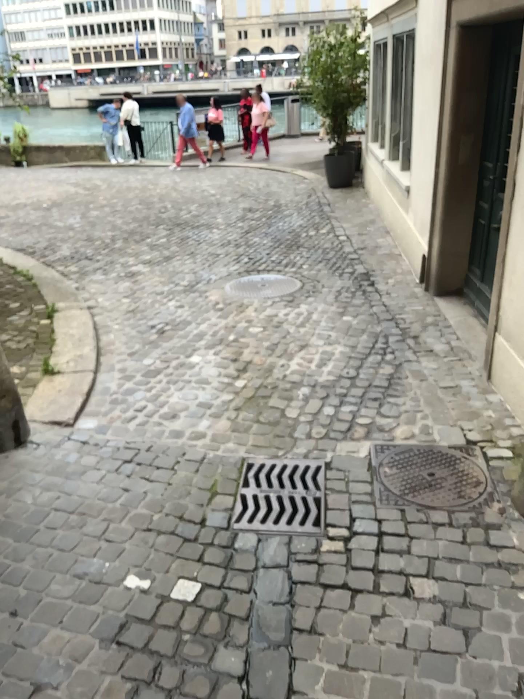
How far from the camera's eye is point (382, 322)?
4.34 m

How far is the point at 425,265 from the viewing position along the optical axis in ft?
15.9

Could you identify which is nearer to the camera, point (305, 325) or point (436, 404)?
point (436, 404)

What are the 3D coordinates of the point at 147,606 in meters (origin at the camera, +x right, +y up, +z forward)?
(-0.38, -0.85, 1.97)

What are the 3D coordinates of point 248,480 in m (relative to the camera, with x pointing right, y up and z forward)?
(-0.06, -0.60, 2.69)

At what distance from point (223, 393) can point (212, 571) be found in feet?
4.63

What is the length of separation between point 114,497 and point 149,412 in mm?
796

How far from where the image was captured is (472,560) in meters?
2.13

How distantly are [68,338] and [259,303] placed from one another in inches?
58.2

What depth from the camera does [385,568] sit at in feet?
6.97

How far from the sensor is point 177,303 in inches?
186

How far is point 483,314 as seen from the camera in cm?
448

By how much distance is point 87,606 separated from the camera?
1.96 metres

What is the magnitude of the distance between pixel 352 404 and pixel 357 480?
72 cm

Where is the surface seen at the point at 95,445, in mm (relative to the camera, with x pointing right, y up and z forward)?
(-832, -479, 2943)

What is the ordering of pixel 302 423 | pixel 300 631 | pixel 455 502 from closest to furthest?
pixel 300 631
pixel 455 502
pixel 302 423

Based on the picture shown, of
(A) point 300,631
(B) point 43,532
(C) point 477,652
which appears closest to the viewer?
(C) point 477,652

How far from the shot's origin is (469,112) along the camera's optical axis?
13.7ft

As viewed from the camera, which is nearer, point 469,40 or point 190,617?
point 190,617

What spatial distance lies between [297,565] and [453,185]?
328cm

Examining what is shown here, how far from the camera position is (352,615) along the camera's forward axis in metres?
1.93

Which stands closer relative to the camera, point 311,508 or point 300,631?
point 300,631

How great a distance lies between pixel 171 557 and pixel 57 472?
2.63 feet
